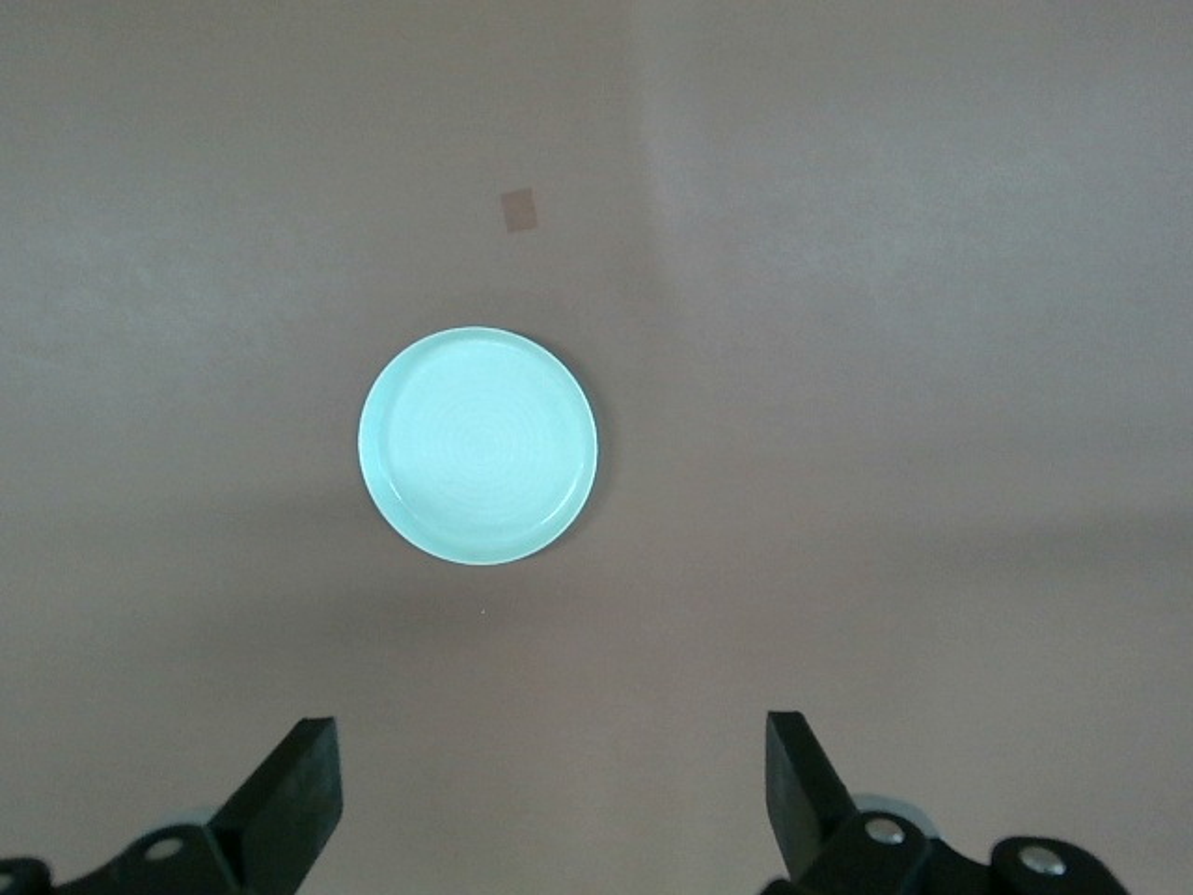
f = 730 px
The breadth of the plate is about 186 millimeters.
